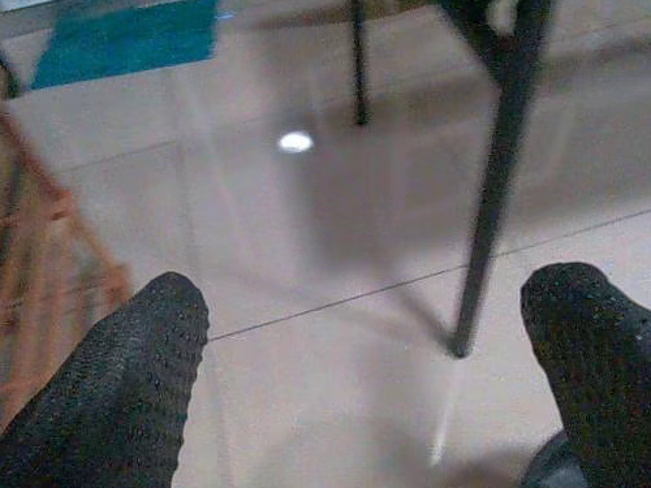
### does the point at x=27, y=365 sit further than 1000mm away from the lens
Return a boolean.
false

### Which is farther out, the point at x=547, y=249 or the point at x=156, y=335?
the point at x=547, y=249

### Is the camera more than 200mm away from the point at x=550, y=359? Return a boolean.
false

